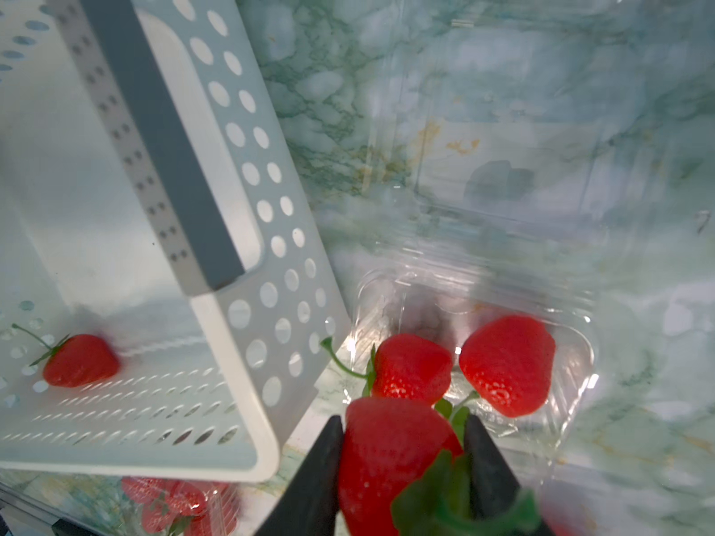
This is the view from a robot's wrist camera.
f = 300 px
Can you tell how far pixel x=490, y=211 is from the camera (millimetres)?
131 millimetres.
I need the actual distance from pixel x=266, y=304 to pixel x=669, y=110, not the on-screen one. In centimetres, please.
16.1 centimetres.
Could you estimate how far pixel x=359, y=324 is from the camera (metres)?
0.173 metres.
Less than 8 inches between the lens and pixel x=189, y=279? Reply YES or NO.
YES.
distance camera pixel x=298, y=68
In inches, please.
5.7 inches.
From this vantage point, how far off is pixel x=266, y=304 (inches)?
4.4 inches.
